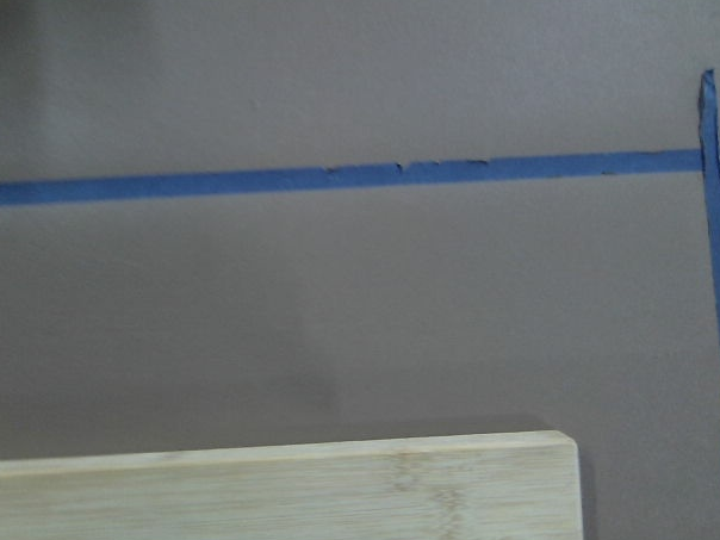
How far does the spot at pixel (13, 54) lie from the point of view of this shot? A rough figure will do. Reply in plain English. Close to 0.23 m.
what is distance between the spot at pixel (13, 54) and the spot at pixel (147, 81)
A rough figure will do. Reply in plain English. About 0.06 m.
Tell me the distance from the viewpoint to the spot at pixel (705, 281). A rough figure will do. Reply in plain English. Roughly 0.24 m.
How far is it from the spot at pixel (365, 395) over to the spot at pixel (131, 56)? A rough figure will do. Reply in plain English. Best guess: 0.17 m.
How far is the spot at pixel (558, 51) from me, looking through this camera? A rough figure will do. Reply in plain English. That's 0.25 m.
